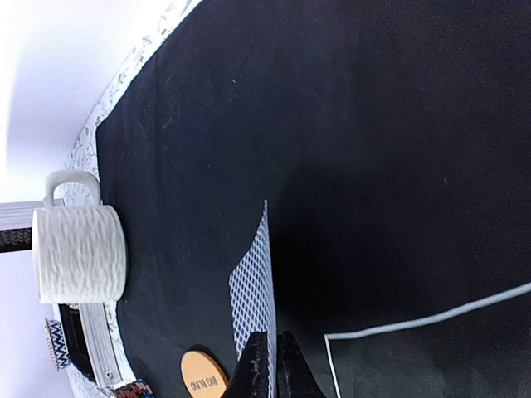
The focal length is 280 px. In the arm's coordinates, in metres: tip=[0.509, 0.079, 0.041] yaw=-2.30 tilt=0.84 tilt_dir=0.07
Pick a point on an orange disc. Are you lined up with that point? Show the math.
Orange disc: at (203, 376)
Where the gripper would land, going straight down: (313, 320)
Error right in the picture ≈ -0.080 m
Error up in the picture ≈ -0.058 m
Picture right, in the arm's axes = (cos(yaw), sin(yaw)) = (cos(-2.30), sin(-2.30)) = (-0.666, -0.746)
Picture up, in the arm's axes = (-sin(yaw), cos(yaw)) = (0.746, -0.666)
Move = error right × picture right + error up × picture up = -0.080 × (-0.666, -0.746) + (-0.058) × (0.746, -0.666) = (0.010, 0.098) m
Target = tip + move = (0.509, 0.079) + (0.010, 0.098) = (0.519, 0.177) m
Distance to move = √(0.010² + 0.098²) = 0.099 m
Lined up (within 0.02 m)? 0.099 ≥ 0.02, so no
